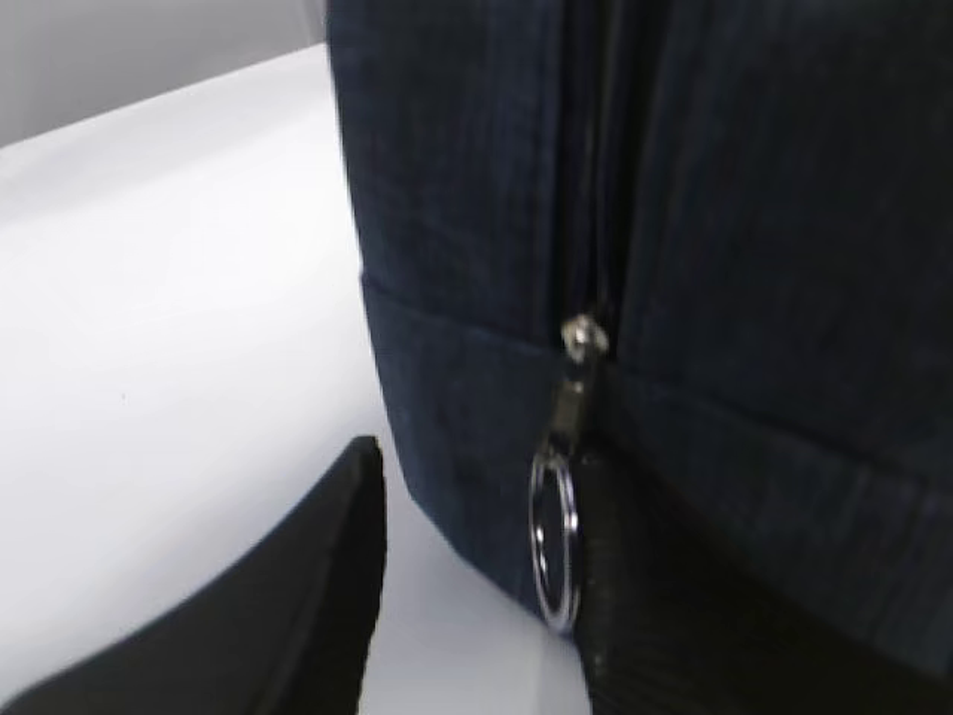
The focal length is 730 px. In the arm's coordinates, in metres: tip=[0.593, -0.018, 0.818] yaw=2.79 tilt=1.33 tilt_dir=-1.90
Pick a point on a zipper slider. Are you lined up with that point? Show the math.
Zipper slider: at (547, 475)
Spot straight below the gripper: (502, 670)
Error right in the picture ≈ 0.012 m
Error up in the picture ≈ -0.002 m
Picture right, in the arm's axes = (cos(yaw), sin(yaw)) = (cos(2.79), sin(2.79)) = (-0.939, 0.344)
Picture up, in the arm's axes = (-sin(yaw), cos(yaw)) = (-0.344, -0.939)
Move = error right × picture right + error up × picture up = 0.012 × (-0.939, 0.344) + (-0.002) × (-0.344, -0.939) = (-0.011, 0.006) m
New position = tip + move = (0.593, -0.018) + (-0.011, 0.006) = (0.582, -0.012) m
Distance to move = √((-0.011)² + 0.006²) = 0.013 m
Lined up (within 0.02 m)? 0.013 < 0.02, so yes
